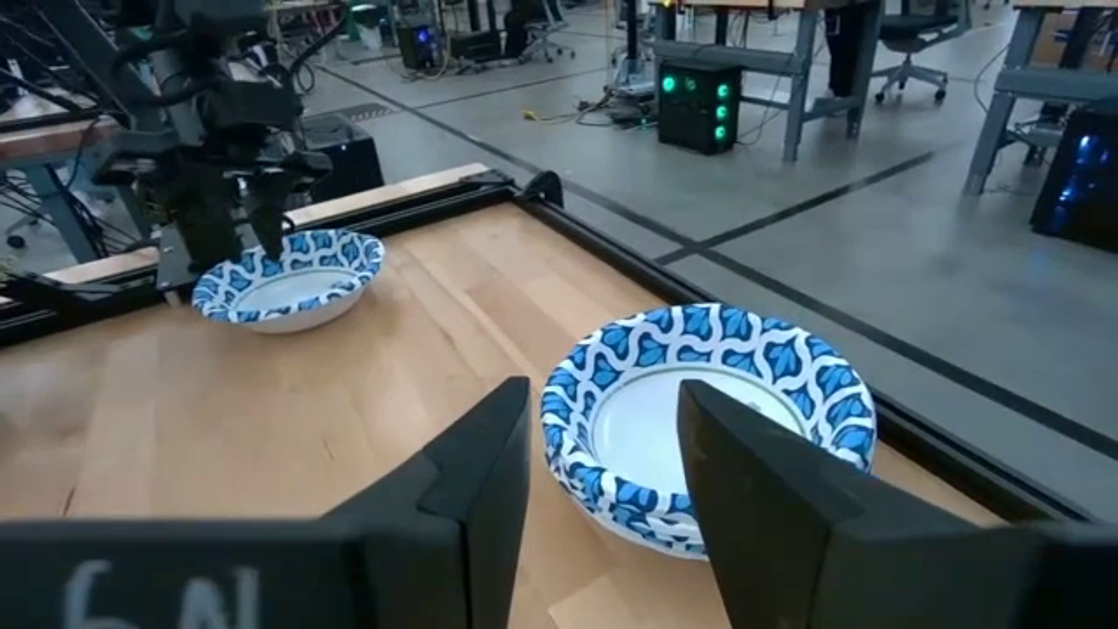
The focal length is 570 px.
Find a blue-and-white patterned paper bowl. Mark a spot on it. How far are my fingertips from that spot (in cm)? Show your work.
Where the fingertips would meet: pixel (611, 407), depth ≈ 10.9 cm
Blue-and-white patterned paper bowl: pixel (327, 255), depth ≈ 63.9 cm
Forward = object depth - fingertip depth = 63.9 - 10.9 = 53.0 cm
Right of the fingertips ≈ -27.0 cm
Down from the fingertips ≈ -8.1 cm
Total distance = sqrt(forward^2 + right^2 + down^2) = sqrt(53.0^2 + (-27.0)^2 + (-8.1)^2) = 60.0 cm
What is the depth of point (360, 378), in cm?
47.6
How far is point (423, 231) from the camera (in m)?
0.72
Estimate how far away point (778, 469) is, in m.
0.07
